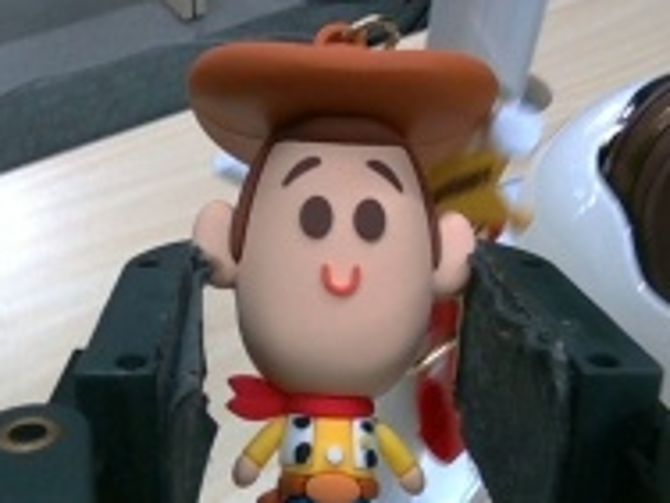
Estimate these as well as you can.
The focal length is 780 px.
From where the picture was taken, the surface at (340, 276) is about 78 mm away.
The z-distance from the camera to the surface at (23, 58) is 1633 mm.
In camera coordinates, the surface at (607, 383) has a depth of 71 mm.
The distance from the surface at (37, 447) to the surface at (23, 58) is 1756 mm.
